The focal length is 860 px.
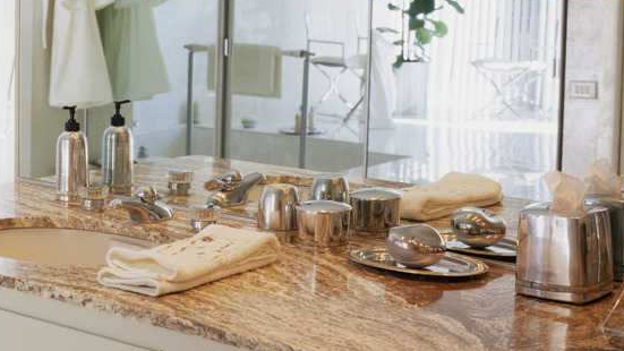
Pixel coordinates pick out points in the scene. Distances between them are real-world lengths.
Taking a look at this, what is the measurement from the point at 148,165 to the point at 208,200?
11.6 inches

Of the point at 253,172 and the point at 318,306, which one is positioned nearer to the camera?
the point at 318,306

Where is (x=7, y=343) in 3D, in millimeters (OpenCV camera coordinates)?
(-524, 289, 1480)

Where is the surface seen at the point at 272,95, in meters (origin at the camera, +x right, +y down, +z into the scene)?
(-0.09, -0.18, 1.97)

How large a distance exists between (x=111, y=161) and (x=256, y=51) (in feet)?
1.61

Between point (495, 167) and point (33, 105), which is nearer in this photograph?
point (495, 167)

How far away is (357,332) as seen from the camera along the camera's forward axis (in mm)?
1192

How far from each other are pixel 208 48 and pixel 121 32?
1.11 feet

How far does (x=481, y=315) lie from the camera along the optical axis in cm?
129

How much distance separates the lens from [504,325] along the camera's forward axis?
1.25 metres

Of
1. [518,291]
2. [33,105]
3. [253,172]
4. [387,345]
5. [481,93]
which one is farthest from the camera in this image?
[33,105]

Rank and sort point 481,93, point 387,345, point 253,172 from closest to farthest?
point 387,345 → point 481,93 → point 253,172

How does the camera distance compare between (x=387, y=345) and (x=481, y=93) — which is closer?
(x=387, y=345)

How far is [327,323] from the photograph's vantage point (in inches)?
48.3

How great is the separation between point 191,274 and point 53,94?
1.23m

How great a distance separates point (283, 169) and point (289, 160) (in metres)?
0.03

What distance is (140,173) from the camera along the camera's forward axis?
220cm

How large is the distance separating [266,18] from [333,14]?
0.55 ft

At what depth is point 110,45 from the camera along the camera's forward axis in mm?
2269

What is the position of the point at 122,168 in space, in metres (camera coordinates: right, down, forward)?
(-0.48, -0.02, 2.18)

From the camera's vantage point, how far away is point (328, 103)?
191cm

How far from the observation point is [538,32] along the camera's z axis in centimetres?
162

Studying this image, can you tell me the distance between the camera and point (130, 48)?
88.3 inches
